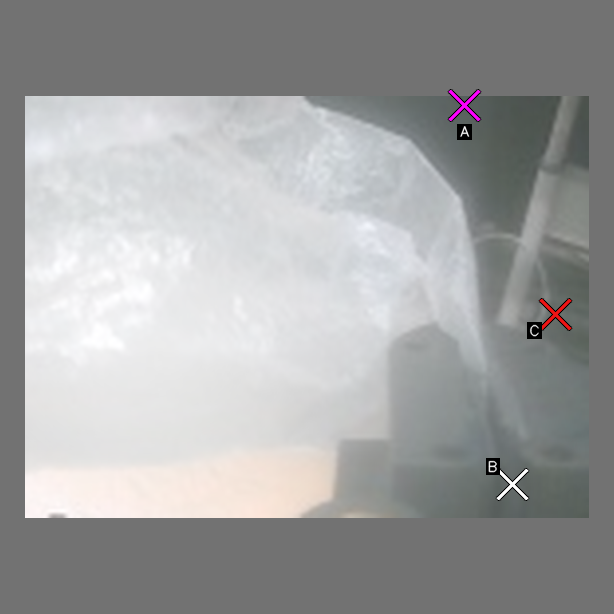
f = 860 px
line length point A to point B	1.66m
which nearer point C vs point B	point B
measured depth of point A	1.66m
